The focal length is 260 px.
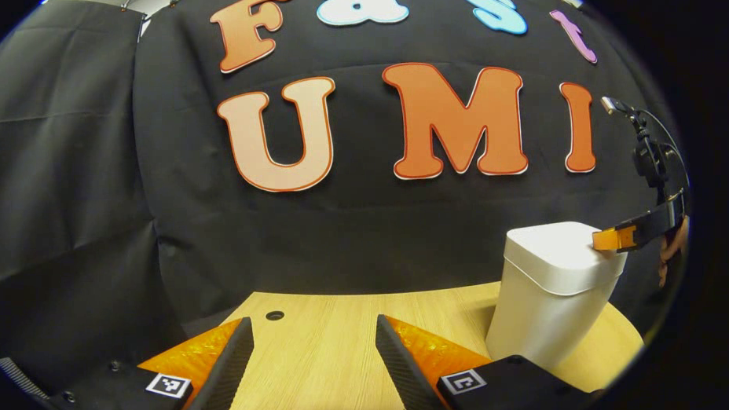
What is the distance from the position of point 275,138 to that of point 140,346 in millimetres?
824

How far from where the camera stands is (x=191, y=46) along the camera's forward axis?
57.3cm

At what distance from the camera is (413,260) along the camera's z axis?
65.5cm

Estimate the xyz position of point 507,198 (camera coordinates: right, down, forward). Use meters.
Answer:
(0.378, -0.022, 0.587)

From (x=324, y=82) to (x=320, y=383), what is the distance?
0.751m

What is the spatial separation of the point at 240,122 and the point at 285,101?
0.144 metres

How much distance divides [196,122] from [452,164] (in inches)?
29.67

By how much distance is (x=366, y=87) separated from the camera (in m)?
0.585

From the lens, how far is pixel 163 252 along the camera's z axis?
587 mm

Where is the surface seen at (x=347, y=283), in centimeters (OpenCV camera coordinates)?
(-4.0, 24.4, 66.2)

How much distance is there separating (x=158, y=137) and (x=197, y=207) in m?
0.307

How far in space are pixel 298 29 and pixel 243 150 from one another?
45.8cm

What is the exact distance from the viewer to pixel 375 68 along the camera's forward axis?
0.574 meters

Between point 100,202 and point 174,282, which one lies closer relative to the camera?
point 100,202

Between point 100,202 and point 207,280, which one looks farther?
point 207,280

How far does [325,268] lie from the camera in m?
0.658

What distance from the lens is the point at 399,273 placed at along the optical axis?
65.9 centimetres

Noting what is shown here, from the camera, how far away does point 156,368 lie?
0.058m

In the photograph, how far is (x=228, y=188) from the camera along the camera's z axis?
65.8cm

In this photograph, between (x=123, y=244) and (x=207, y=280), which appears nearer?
(x=123, y=244)

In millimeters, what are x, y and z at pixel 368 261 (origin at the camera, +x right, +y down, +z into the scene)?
(15, 170, 653)
